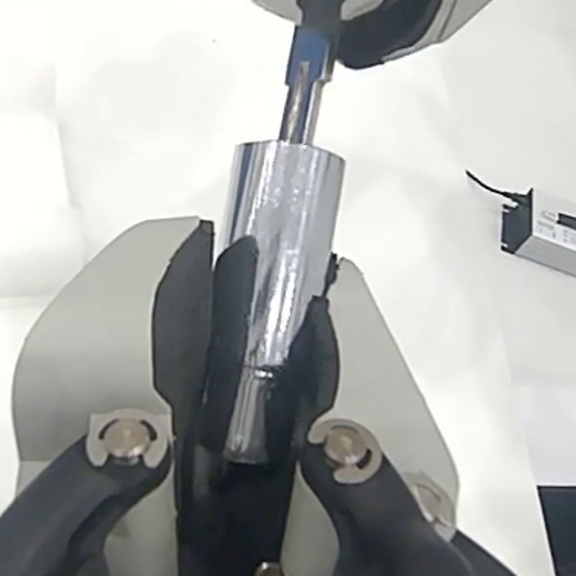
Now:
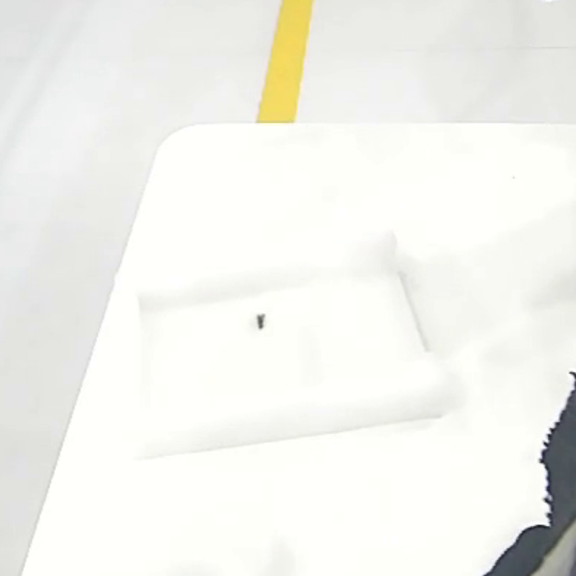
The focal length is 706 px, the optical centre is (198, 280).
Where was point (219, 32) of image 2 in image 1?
out of view
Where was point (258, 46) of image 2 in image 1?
out of view
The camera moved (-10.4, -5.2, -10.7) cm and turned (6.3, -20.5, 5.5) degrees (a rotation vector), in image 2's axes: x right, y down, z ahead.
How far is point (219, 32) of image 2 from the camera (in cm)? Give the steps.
In image 1: out of view, so can't triangulate
Depth by eye ≈ 212.7 cm
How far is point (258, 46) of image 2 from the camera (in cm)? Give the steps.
In image 1: out of view, so can't triangulate
Depth by eye ≈ 205.1 cm
